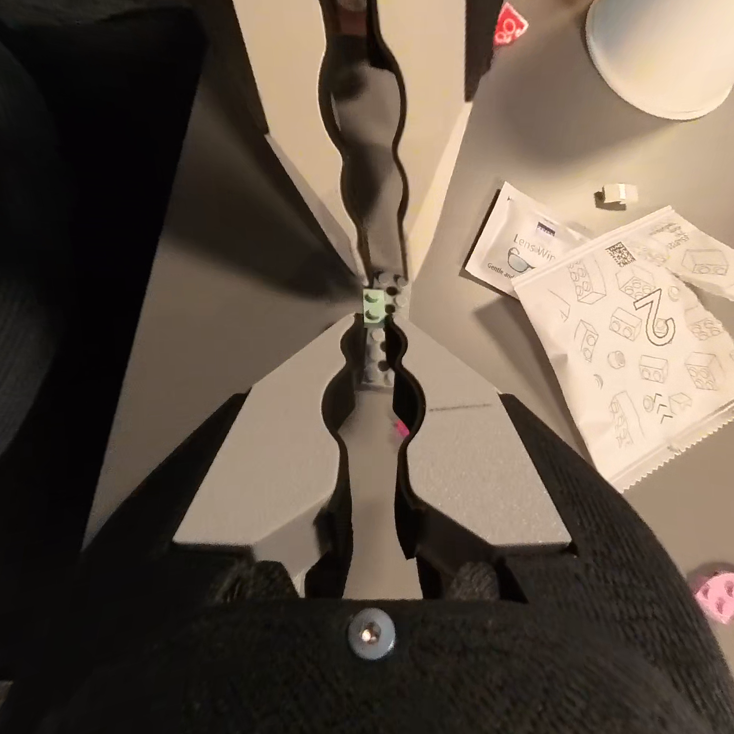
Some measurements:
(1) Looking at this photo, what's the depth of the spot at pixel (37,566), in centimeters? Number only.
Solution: 21.4
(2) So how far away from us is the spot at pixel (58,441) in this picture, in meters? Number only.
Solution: 0.217
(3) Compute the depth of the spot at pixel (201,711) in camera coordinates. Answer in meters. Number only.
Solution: 0.046
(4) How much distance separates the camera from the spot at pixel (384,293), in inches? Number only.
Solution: 6.5
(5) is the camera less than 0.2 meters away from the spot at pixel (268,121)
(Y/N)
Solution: Y.
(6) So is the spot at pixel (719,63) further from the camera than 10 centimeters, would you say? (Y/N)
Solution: Y.
